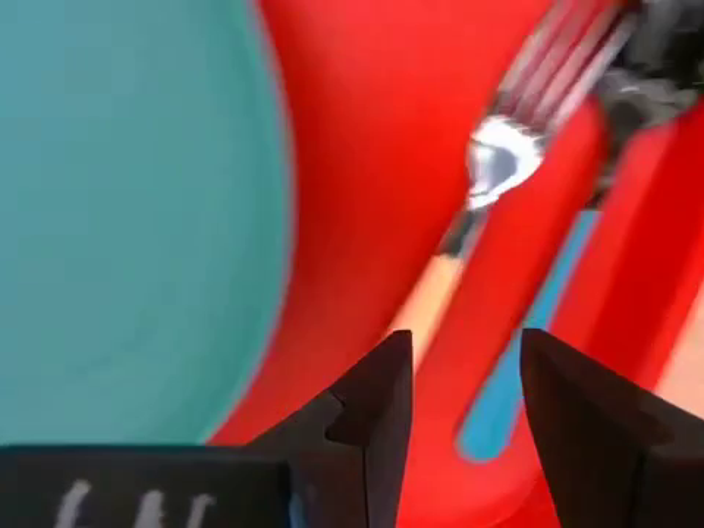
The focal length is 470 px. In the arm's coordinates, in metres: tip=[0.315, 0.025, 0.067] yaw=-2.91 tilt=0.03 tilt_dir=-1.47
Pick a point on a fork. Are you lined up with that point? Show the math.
Fork: at (453, 264)
Where the gripper would land: (448, 265)
Offset right in the picture ≈ 0.002 m
Offset up in the picture ≈ 0.001 m
Picture right, in the arm's axes = (cos(yaw), sin(yaw)) = (cos(-2.91), sin(-2.91)) = (-0.973, -0.230)
Picture up, in the arm's axes = (-sin(yaw), cos(yaw)) = (0.230, -0.973)
Move = offset right · picture right + offset up · picture up = 0.002 · (-0.973, -0.230) + 0.001 · (0.230, -0.973) = (-0.002, -0.001) m
Goal = tip + move = (0.315, 0.025) + (-0.002, -0.001) = (0.313, 0.024) m
Distance to move = √((-0.002)² + (-0.001)²) = 0.002 m
Lined up (within 0.02 m)? 0.002 < 0.02, so yes
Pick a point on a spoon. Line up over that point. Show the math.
Spoon: at (496, 408)
Where the gripper would land: (448, 265)
Offset right in the picture ≈ 0.022 m
Offset up in the picture ≈ -0.063 m
Picture right, in the arm's axes = (cos(yaw), sin(yaw)) = (cos(-2.91), sin(-2.91)) = (-0.973, -0.230)
Picture up, in the arm's axes = (-sin(yaw), cos(yaw)) = (0.230, -0.973)
Move = offset right · picture right + offset up · picture up = 0.022 · (-0.973, -0.230) + (-0.063) · (0.230, -0.973) = (-0.036, 0.056) m
Goal = tip + move = (0.315, 0.025) + (-0.036, 0.056) = (0.279, 0.081) m
Distance to move = √((-0.036)² + 0.056²) = 0.067 m
Lined up before moving (within 0.02 m)? 0.067 ≥ 0.02, so no
